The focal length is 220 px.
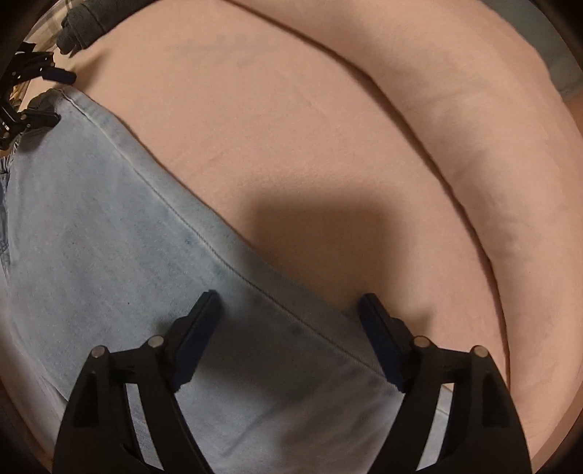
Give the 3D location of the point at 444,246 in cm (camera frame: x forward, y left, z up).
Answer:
(13.2, -10.8, -0.6)

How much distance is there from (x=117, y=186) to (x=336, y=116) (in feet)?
0.59

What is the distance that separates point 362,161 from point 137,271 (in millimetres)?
179

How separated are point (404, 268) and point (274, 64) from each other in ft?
0.61

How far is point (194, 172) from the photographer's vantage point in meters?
0.15

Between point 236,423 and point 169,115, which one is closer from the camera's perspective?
point 236,423

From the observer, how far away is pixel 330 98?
0.13 meters

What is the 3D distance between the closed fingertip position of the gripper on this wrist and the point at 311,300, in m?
0.02

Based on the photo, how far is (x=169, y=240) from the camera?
0.14 metres

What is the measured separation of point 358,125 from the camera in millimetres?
134

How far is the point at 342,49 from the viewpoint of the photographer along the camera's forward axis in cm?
10.0

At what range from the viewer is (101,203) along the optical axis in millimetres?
139

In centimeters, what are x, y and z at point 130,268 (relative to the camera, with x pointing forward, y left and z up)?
(13.5, 12.0, -2.3)

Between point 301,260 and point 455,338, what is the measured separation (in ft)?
0.47

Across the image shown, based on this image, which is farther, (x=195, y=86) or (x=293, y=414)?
(x=195, y=86)

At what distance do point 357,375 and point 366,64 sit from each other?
0.671 ft

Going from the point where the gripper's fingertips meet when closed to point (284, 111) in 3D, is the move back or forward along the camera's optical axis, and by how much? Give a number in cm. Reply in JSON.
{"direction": "forward", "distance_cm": 2.6}

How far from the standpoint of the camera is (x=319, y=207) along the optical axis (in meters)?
0.15

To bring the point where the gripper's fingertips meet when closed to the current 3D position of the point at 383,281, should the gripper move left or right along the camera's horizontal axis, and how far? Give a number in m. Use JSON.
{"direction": "right", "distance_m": 0.061}

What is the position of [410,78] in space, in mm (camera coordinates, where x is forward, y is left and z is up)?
(89, -67, 89)

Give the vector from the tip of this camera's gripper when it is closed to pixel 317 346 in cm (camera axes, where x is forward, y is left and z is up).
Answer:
(0.6, -1.6, -3.5)

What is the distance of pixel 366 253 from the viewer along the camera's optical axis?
14.4 centimetres

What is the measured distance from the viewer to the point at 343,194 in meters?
0.15

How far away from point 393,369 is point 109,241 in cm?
20.5
